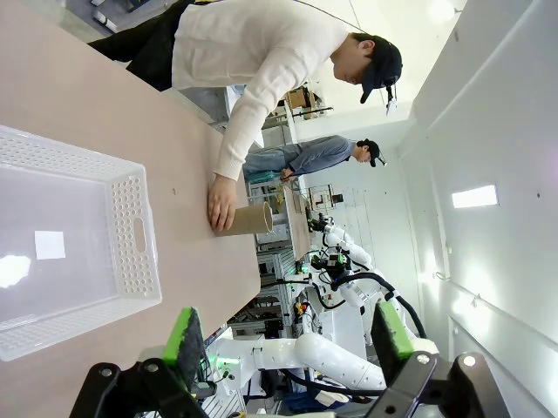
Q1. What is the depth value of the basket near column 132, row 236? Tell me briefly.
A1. Roughly 45.0 cm.

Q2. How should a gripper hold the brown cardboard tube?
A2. Gently, without crushing its sides.

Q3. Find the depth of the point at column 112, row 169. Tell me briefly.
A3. Around 41.9 cm.

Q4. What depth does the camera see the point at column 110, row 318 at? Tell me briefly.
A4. Close to 32.8 cm.

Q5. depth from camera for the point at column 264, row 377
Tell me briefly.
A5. It's roughly 226.9 cm from the lens.

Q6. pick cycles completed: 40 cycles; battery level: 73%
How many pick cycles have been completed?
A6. 40 pick cycles have been completed.

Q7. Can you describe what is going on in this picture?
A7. The view is turned on its side and shows a bright workspace where a person in a cap and a light top rests a hand on a brown tube on a table. A plastic basket sits on the same table. Another person in a cap and several white robot arms are in the background.

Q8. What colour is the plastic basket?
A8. The plastic basket is white.

